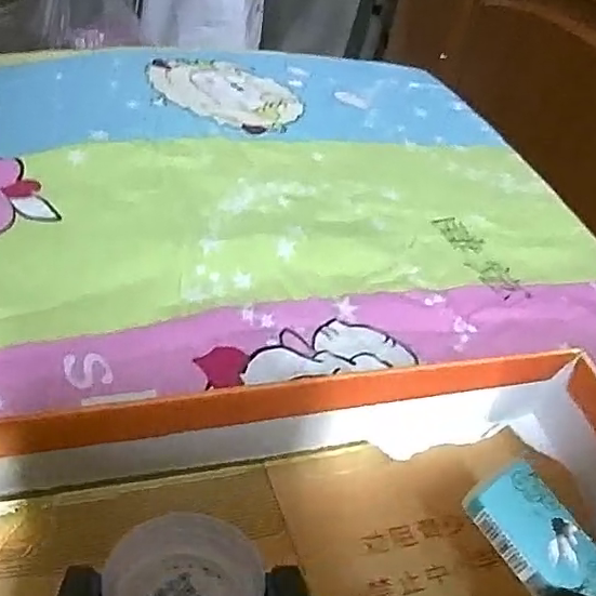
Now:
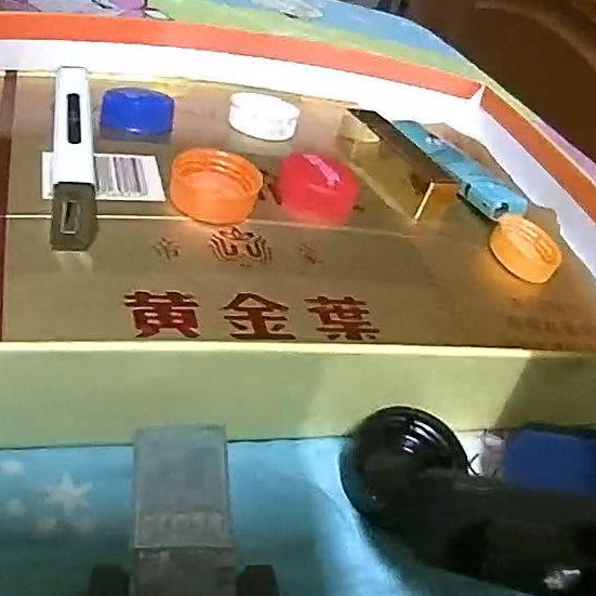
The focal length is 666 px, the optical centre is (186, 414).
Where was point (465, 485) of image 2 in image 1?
moved
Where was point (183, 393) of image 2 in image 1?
out of view
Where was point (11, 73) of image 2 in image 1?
out of view
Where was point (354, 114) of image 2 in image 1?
out of view
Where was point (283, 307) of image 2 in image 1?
out of view
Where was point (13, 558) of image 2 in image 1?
out of view
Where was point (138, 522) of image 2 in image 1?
out of view
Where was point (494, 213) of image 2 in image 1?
out of view
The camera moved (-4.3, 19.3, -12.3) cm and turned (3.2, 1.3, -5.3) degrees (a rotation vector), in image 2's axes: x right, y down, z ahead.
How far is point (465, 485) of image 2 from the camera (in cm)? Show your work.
In image 1: it moved, so can't triangulate
Depth ≈ 11.3 cm
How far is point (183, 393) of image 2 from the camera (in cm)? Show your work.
In image 1: out of view, so can't triangulate
Depth ≈ 14.0 cm
